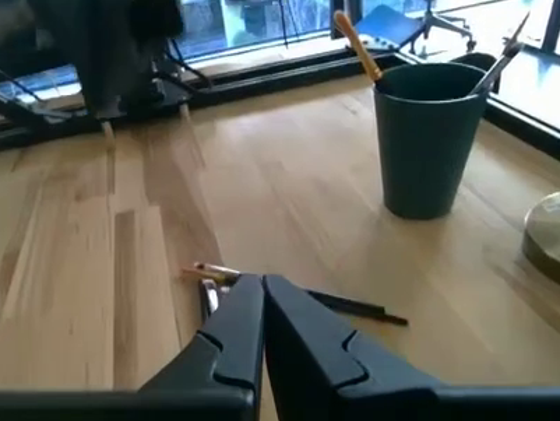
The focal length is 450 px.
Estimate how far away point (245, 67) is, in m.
0.698
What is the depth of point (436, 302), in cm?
29.6
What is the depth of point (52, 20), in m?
0.215
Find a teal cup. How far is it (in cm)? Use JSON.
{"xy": [429, 113], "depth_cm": 30.3}
